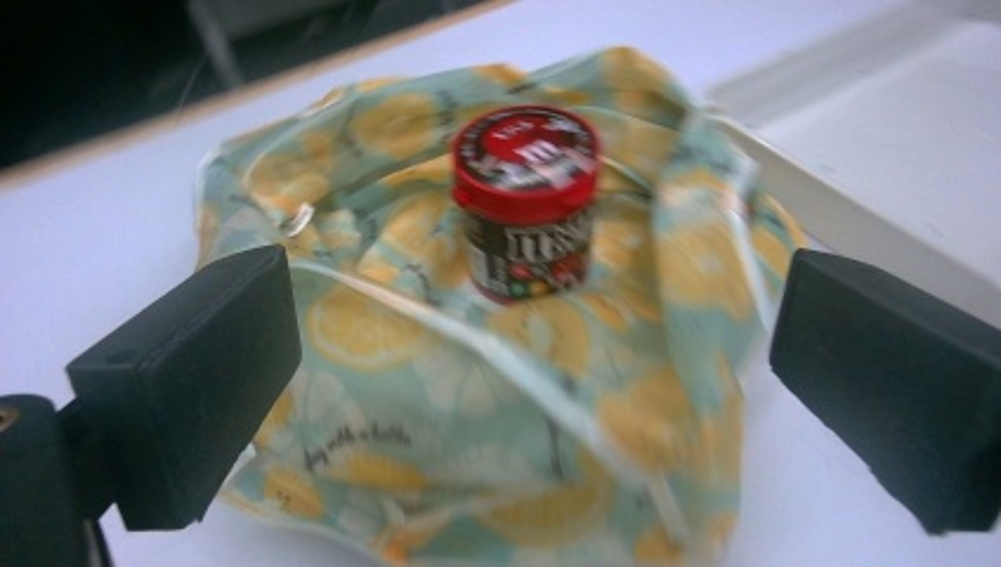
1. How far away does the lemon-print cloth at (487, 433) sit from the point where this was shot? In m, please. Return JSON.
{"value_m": 0.164}
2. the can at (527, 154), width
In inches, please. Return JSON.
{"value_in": 2.1}
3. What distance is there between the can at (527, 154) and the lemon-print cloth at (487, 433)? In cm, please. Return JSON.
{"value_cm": 11.2}
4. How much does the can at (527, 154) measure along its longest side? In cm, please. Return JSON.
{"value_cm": 8.4}
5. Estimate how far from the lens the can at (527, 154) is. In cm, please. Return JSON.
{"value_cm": 21.1}
